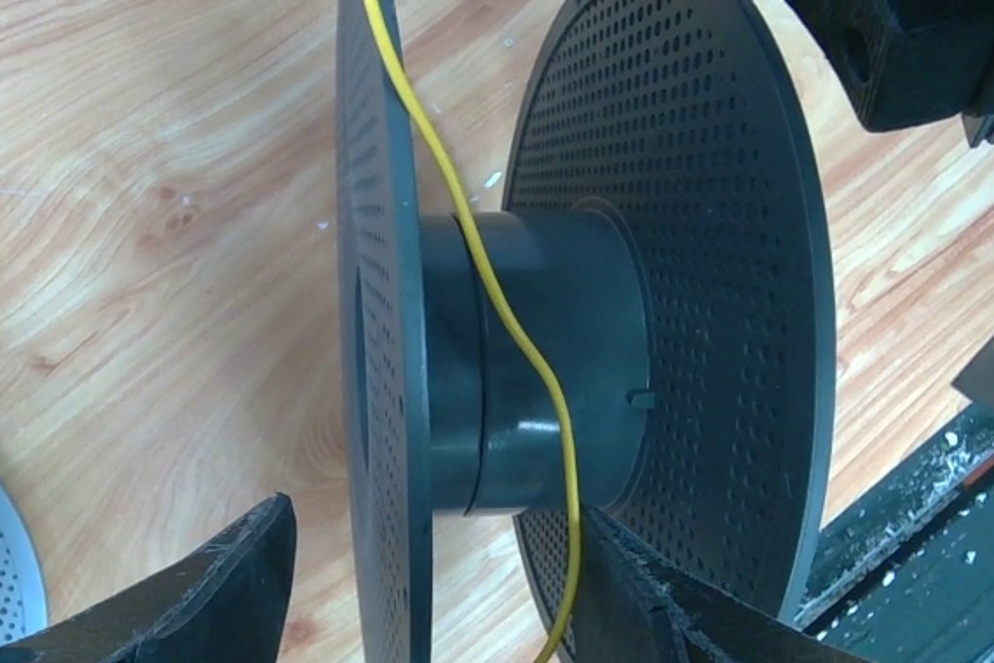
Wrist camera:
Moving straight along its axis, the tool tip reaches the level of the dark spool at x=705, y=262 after 3.5cm.
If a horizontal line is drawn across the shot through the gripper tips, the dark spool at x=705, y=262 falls above it.
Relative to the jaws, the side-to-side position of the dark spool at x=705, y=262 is 5.3cm to the right.
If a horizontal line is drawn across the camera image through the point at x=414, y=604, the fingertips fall above it.
